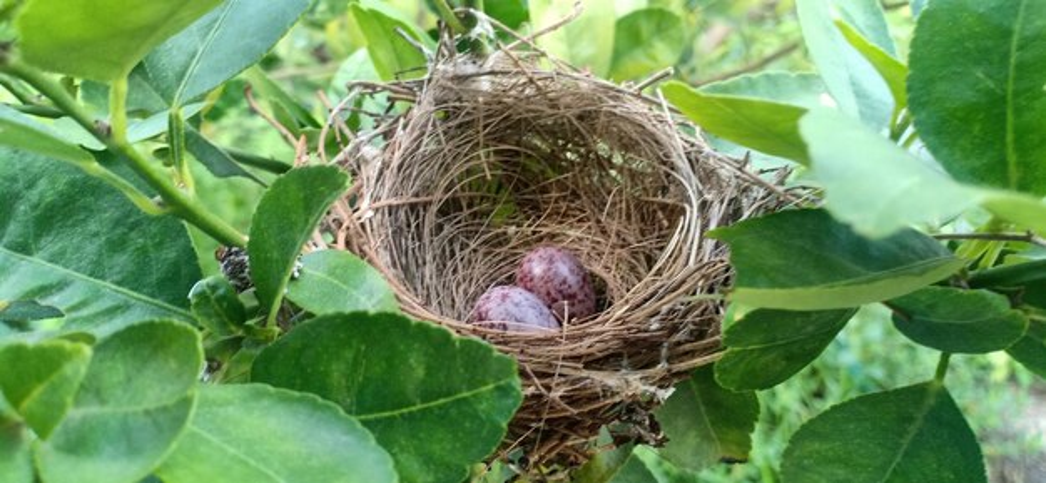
the speckled egg near (558, 281) grip opening (inches): 0.5
the purple speckled egg near (513, 311) major axis length (inches): 0.8
approx. length of the speckled egg near (558, 281) (inches): 0.9
range the speckled egg near (558, 281) to the purple speckled egg near (513, 311) (inches): 1.1
